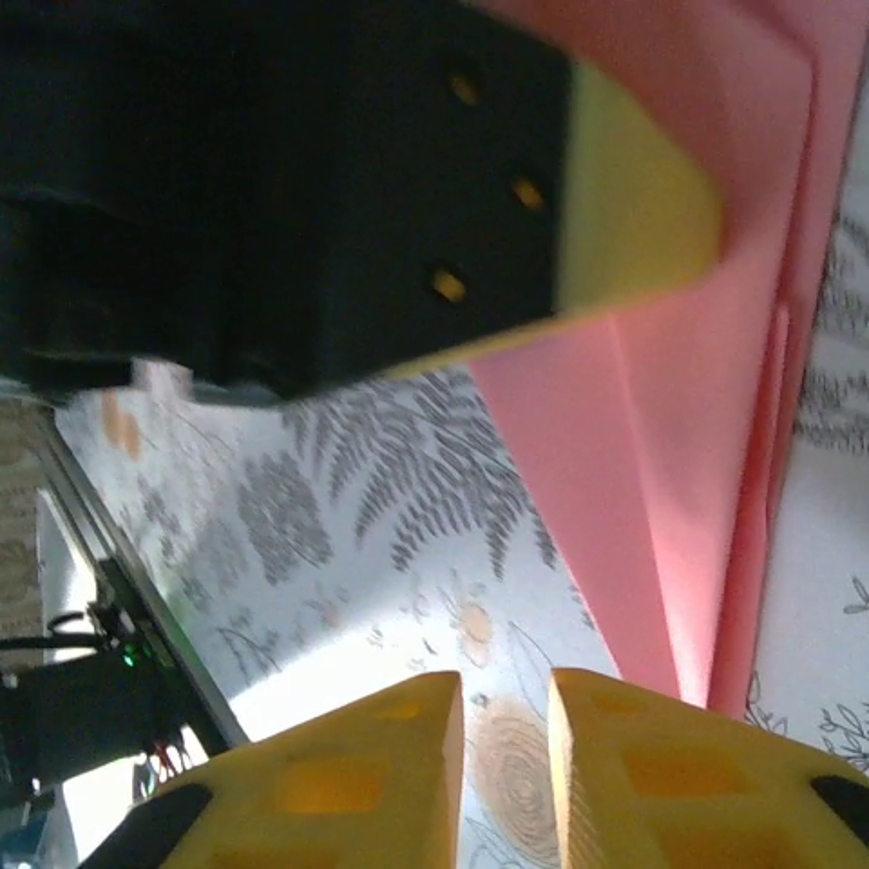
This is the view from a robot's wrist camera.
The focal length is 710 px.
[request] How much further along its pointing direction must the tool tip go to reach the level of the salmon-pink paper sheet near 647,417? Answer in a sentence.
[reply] The salmon-pink paper sheet near 647,417 lies ahead of the gripper tips, along the gripper axis, by 57 mm.
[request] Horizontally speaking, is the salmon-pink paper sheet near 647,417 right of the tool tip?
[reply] Yes
